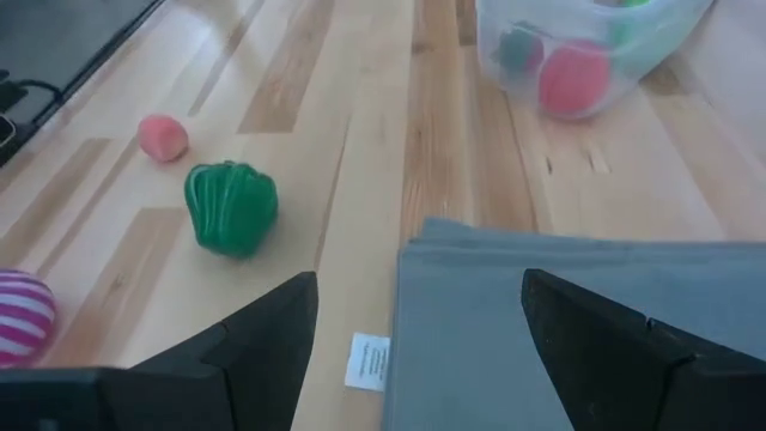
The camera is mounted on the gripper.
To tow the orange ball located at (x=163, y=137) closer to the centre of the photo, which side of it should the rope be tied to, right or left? Right.
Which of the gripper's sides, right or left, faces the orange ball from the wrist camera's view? Left.
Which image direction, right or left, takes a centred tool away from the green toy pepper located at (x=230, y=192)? Right.
